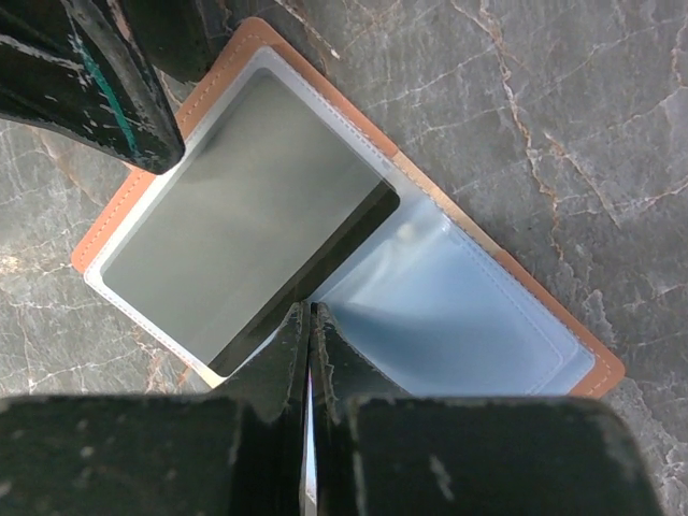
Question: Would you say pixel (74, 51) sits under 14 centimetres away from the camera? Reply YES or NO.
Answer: YES

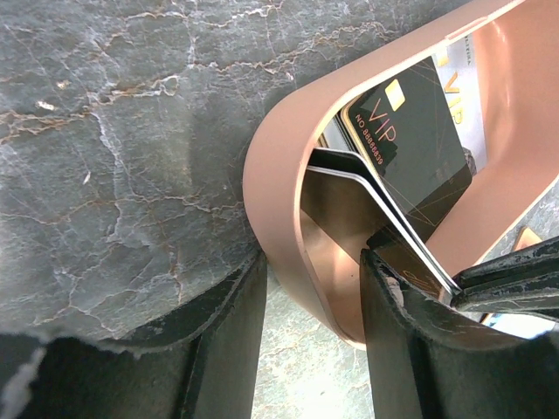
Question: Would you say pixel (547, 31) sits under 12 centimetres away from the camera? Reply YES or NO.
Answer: NO

